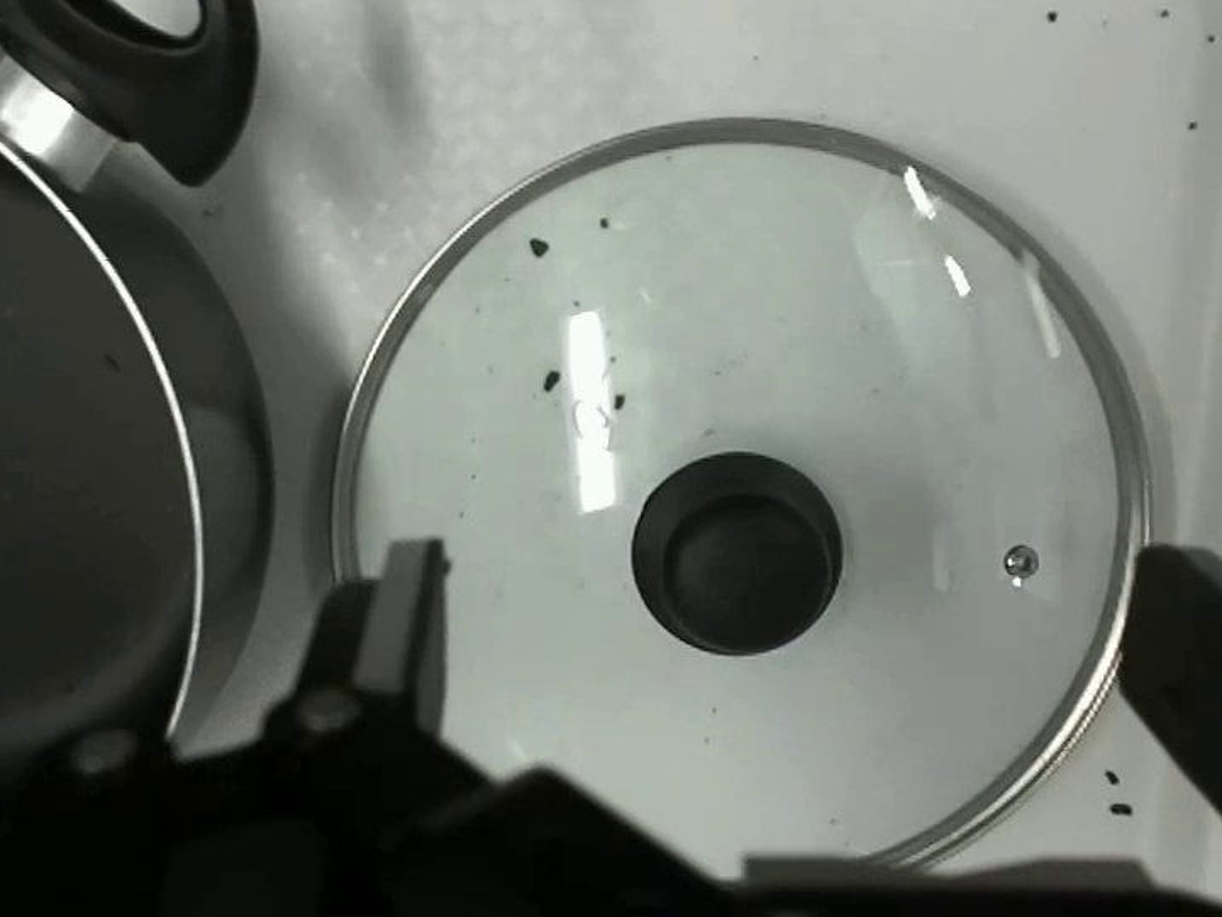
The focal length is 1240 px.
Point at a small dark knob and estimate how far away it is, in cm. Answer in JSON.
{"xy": [736, 531], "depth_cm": 32.9}
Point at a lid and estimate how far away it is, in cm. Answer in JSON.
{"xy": [743, 412], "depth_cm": 38.0}
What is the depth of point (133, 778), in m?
0.103
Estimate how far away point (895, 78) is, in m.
0.362
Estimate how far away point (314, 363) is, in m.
0.392
